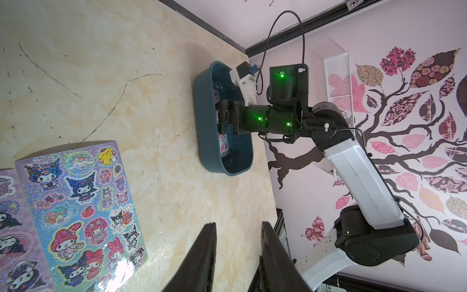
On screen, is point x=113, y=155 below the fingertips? no
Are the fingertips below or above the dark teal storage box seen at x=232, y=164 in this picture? below
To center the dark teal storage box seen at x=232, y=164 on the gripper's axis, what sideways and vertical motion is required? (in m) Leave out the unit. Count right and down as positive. [-0.006, 0.170]
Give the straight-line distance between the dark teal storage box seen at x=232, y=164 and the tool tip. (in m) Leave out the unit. 0.352
